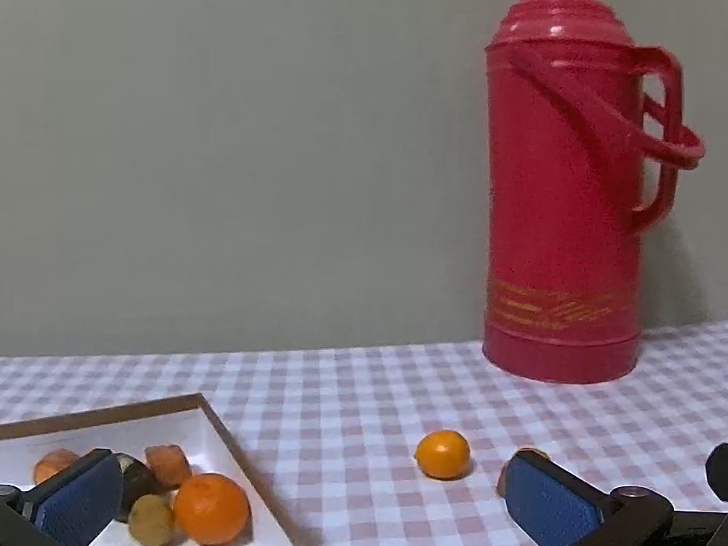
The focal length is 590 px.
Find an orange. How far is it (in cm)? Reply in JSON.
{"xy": [212, 510], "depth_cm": 28.4}
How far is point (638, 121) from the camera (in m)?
0.429
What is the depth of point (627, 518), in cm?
8.4
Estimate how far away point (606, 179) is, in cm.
42.3
